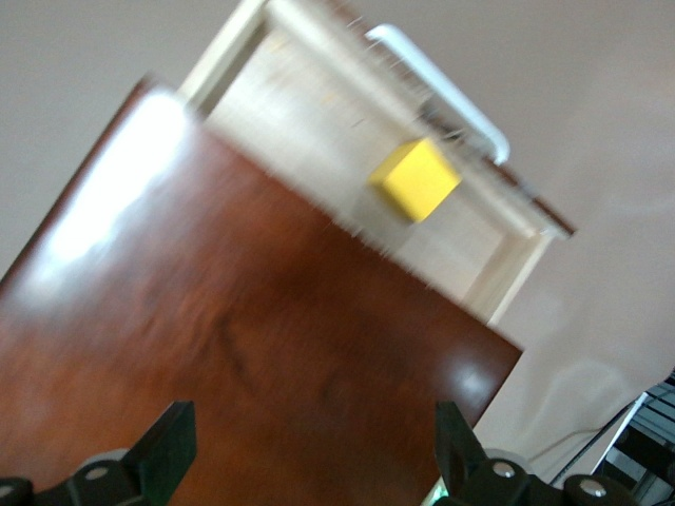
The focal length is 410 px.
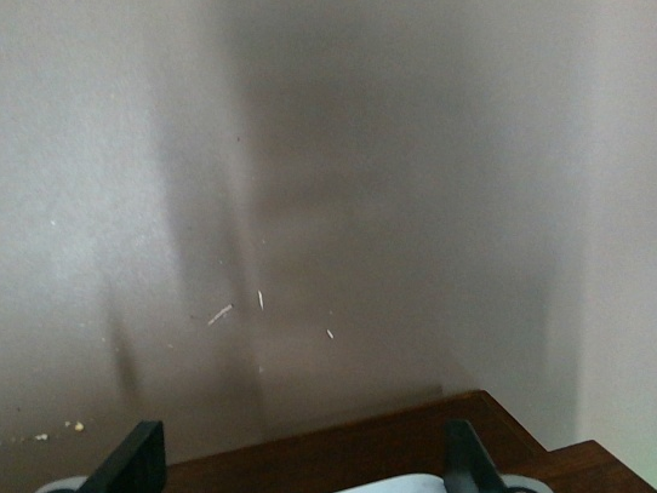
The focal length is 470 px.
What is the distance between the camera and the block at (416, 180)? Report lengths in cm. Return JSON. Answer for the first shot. {"answer_cm": 36}
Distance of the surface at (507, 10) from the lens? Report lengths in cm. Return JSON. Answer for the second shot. {"answer_cm": 27}
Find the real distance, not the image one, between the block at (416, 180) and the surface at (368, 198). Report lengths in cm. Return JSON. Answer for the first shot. {"answer_cm": 5}
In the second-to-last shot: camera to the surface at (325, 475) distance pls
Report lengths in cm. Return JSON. {"answer_cm": 31}
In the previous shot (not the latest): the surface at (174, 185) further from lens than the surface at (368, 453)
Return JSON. {"answer": false}
